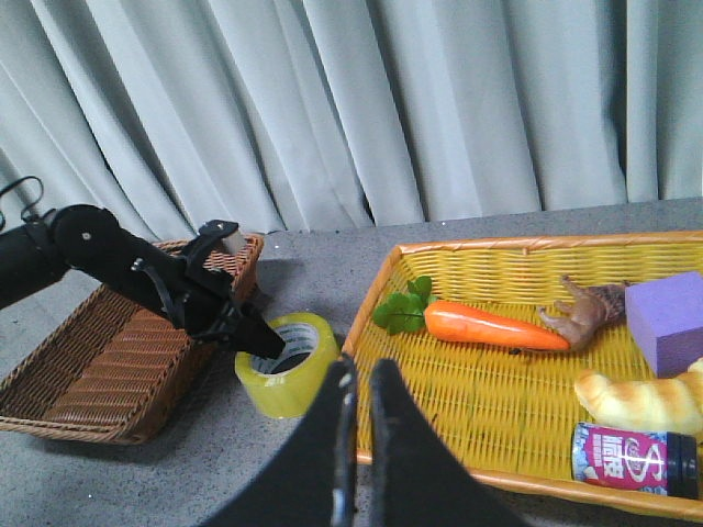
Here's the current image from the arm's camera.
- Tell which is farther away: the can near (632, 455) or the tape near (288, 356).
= tape
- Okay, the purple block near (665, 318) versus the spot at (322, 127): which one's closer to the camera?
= purple block near (665, 318)
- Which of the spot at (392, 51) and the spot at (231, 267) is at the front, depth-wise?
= spot at (392, 51)
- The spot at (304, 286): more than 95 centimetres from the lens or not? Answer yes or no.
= no
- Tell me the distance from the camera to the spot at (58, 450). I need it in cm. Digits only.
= 60.8
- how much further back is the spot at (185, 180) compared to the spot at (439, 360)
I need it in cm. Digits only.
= 32.1
